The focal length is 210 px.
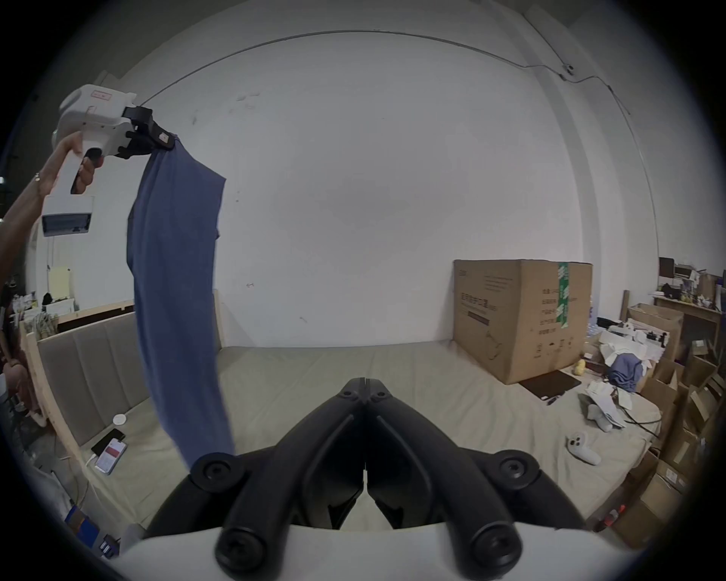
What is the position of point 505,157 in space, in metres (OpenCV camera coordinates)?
(1.035, -0.965, 1.133)

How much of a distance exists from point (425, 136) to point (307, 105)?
0.83 m

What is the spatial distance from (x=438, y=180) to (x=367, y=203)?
1.552ft

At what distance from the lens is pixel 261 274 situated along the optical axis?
1.22 metres

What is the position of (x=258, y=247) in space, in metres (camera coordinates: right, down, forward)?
(-0.634, -0.263, 1.200)

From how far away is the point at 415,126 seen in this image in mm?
1114

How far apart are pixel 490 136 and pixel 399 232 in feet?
3.47

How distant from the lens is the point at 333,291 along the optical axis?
1242 millimetres

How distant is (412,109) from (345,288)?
4.275 feet

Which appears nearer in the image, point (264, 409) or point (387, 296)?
point (264, 409)

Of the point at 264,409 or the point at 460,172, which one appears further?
the point at 460,172

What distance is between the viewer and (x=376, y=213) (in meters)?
1.19

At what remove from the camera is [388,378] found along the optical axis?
33.72 inches

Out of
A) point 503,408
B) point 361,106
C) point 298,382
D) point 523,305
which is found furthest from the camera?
point 361,106

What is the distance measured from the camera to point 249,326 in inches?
49.22

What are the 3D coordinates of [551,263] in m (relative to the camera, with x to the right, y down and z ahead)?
(0.745, -0.109, 0.630)

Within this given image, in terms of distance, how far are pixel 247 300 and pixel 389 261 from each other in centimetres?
91.4

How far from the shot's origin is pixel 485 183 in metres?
1.17

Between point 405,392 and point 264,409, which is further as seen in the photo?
point 405,392

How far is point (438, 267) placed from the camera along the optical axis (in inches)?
48.86

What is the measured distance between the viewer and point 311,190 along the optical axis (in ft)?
3.82

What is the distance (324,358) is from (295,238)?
694 mm

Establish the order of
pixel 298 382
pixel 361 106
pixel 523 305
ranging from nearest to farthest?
pixel 523 305
pixel 298 382
pixel 361 106
